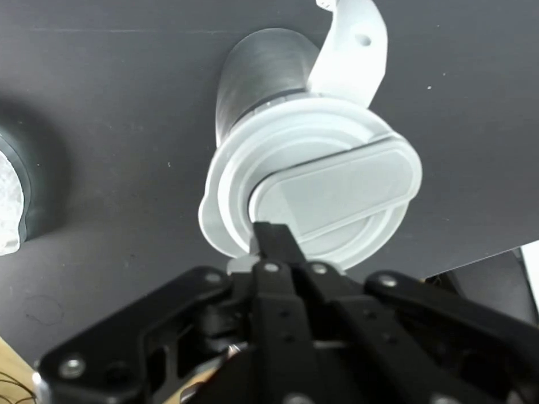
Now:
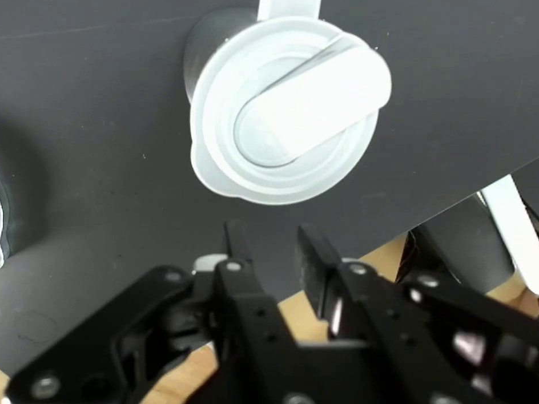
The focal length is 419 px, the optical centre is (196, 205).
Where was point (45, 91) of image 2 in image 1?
[78, 87]
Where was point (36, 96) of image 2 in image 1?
[69, 92]
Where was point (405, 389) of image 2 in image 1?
on the gripper
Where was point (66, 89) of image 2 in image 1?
[99, 89]
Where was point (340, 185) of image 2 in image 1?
hidden
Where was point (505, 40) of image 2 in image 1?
out of view
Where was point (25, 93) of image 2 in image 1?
[58, 87]
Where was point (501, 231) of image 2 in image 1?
[532, 285]
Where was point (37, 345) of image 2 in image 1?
[43, 326]
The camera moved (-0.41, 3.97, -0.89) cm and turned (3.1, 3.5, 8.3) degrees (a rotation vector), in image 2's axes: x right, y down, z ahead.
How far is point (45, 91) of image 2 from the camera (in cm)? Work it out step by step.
Same point in image 1: (78, 87)
Lens distortion: small
Corrected for the turn = (78, 87) rotated by (-3.1, -3.5, -8.3) degrees = (37, 129)
Parallax in y = 129 − 91 = 38 px
Pixels from centre = 129 − 205 = -76 px
Depth = (focal length × move down − pixels from centre × move ahead) / parallax = (419 × 3.97 − (-76) × (-0.89)) / 38 = (1663.43 − 67.64) / 38 = 1595.79 / 38 = 42.0 cm
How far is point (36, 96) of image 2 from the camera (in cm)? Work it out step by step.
Same point in image 1: (69, 92)
Lens distortion: small
Corrected for the turn = (69, 92) rotated by (-3.1, -3.5, -8.3) degrees = (29, 135)
Parallax in y = 135 − 96 = 39 px
Pixels from centre = 135 − 205 = -70 px
Depth = (focal length × move down − pixels from centre × move ahead) / parallax = (419 × 3.97 − (-70) × (-0.89)) / 39 = (1663.43 − 62.3) / 39 = 1601.13 / 39 = 41.1 cm
